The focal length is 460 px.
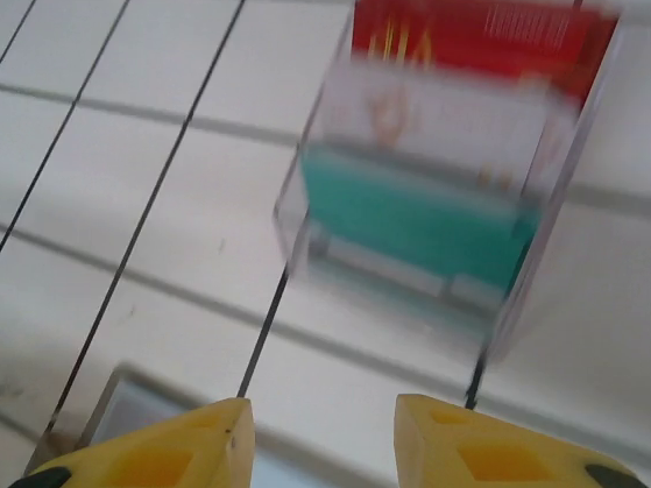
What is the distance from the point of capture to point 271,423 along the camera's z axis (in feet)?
0.694

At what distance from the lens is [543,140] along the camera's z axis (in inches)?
6.19

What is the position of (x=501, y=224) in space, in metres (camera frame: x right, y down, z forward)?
(0.060, -0.007, 0.157)

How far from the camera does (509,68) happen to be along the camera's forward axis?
16.5 centimetres

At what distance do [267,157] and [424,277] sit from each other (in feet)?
0.401

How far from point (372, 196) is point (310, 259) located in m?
0.052

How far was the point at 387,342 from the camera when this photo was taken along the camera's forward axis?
20.9 centimetres

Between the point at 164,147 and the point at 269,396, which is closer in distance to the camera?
the point at 269,396

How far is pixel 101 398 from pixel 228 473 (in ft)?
0.657

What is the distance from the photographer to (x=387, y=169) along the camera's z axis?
175 mm

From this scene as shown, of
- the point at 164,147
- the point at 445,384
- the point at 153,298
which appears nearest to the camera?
the point at 445,384

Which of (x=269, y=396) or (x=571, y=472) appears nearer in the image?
(x=571, y=472)

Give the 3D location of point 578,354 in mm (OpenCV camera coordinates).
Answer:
(103, 45, 187)

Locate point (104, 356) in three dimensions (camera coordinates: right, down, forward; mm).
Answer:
(-121, 62, 246)

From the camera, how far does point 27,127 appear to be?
324 mm

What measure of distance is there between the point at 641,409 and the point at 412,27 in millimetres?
170

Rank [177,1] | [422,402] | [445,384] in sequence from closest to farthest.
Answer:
[422,402], [445,384], [177,1]

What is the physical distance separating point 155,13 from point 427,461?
35.0 centimetres

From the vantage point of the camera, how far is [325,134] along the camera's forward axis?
0.637ft

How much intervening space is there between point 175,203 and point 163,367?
0.093 meters

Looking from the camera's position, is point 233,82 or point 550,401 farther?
point 233,82

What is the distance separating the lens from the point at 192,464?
0.212 feet

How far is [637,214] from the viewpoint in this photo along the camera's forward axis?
0.650 ft
